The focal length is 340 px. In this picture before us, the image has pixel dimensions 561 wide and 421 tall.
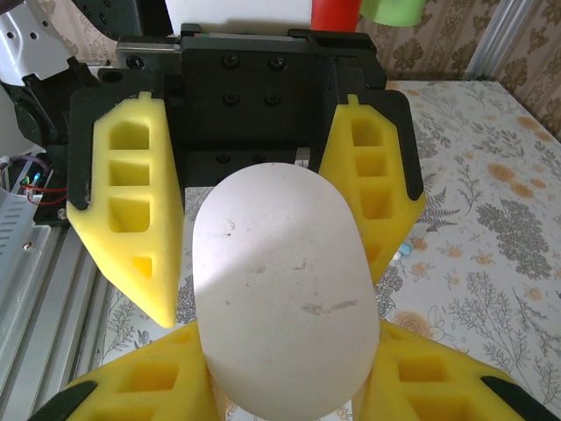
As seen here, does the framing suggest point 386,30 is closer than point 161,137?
No

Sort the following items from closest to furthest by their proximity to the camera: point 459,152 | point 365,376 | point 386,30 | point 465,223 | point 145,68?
point 365,376 → point 145,68 → point 465,223 → point 459,152 → point 386,30

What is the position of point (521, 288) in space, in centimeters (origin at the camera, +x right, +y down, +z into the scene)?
(28.0, 9.1, 39.6)

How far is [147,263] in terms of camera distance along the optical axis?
0.295 feet

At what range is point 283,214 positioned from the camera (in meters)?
0.081

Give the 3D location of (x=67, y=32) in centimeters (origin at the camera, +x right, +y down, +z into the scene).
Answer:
(-39.8, -32.8, 62.4)

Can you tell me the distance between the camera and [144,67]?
0.119m

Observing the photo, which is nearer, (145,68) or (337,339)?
(337,339)

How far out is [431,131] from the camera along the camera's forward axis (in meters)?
0.590

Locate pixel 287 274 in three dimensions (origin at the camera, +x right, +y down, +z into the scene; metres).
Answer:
(0.001, 0.014, 0.075)

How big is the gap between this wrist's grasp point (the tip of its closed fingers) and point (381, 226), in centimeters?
4.2

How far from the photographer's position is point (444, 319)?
365 millimetres

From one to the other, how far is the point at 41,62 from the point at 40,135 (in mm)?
81

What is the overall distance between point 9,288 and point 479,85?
85.7 cm

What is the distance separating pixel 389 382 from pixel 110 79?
4.54 inches

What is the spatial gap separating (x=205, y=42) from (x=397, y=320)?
0.335 metres

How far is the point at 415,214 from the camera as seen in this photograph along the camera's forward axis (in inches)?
4.05

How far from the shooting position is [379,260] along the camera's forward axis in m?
0.099

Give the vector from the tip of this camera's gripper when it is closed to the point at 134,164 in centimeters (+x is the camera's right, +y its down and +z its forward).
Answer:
(-4.4, -4.9, 0.4)

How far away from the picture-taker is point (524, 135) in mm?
602

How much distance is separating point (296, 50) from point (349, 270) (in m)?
0.082

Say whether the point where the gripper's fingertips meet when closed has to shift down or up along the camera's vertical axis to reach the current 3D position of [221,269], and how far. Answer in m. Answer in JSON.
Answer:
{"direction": "up", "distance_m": 0.023}

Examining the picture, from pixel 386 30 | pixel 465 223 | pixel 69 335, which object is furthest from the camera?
pixel 386 30

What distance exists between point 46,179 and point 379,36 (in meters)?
0.659

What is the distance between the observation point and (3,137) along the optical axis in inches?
19.26

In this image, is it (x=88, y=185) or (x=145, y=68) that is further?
(x=145, y=68)

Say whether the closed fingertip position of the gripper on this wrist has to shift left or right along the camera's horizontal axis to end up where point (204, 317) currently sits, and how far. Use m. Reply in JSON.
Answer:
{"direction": "left", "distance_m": 0.018}
